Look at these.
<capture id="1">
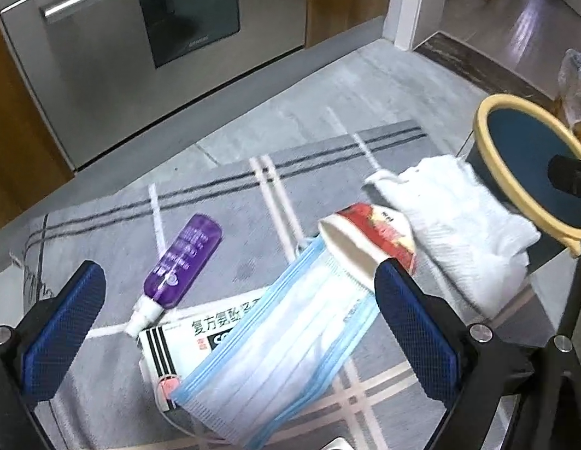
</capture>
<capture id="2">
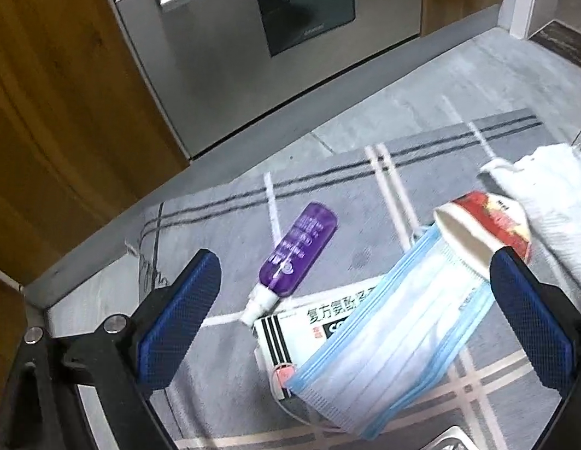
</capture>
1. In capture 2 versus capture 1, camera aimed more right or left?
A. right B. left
B. left
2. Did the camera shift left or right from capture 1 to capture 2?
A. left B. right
A. left
